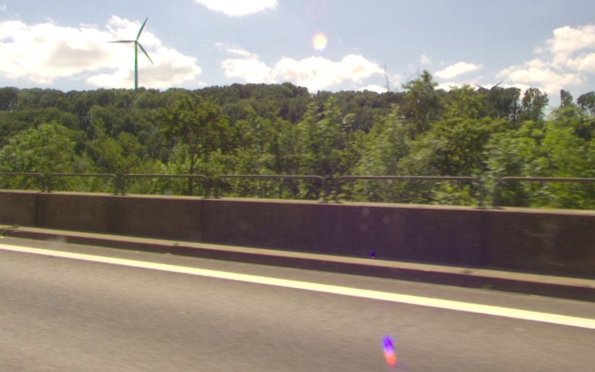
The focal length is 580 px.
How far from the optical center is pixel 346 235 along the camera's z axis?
8.55m

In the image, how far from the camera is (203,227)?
33.6 feet

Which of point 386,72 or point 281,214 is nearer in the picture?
point 281,214

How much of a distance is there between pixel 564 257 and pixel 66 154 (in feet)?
75.9

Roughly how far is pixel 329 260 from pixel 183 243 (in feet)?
9.90

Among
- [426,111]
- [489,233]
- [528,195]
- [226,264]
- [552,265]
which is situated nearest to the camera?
[552,265]

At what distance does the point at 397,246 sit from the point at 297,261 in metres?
1.43

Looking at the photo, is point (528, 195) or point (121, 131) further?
point (121, 131)

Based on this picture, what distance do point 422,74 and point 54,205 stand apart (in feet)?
42.9

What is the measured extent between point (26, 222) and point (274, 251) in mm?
7324

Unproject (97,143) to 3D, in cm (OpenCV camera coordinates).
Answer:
(-974, -206, 2935)

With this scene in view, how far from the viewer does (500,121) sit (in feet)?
60.3

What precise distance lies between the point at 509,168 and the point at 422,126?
7443 mm

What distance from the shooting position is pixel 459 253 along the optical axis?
751 cm

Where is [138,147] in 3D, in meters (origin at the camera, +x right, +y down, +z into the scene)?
(-8.18, -1.95, 30.85)

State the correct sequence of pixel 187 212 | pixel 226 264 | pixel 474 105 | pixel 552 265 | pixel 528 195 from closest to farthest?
pixel 552 265 → pixel 226 264 → pixel 187 212 → pixel 528 195 → pixel 474 105

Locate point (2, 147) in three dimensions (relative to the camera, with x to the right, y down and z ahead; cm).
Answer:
(-1848, -235, 3817)

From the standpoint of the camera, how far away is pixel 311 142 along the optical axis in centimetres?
1677

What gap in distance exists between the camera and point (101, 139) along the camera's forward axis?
29203 millimetres

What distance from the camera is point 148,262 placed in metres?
9.44

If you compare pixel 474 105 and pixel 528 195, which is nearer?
pixel 528 195

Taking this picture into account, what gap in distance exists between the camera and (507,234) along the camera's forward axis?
7135mm

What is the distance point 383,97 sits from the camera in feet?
65.4
